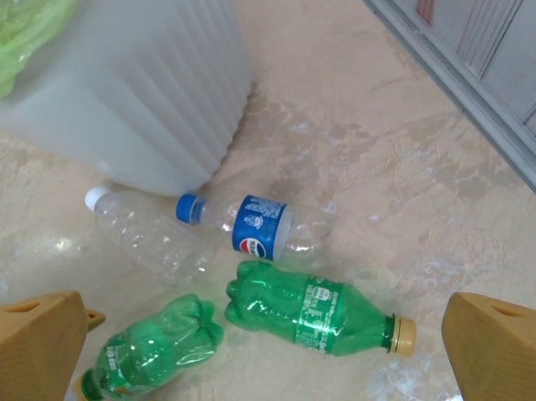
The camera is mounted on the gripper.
- fingertip-to-green bottle at 321,314 displacement (centimeters): right: 4.6 / down: 15.4 / forward: 14.1
- the white cap at 95,193 lateral displacement from the jaws (centimeters): left: 19.2
- TCP to the white cap at 95,193 along tool axis (centimeters): 28.5
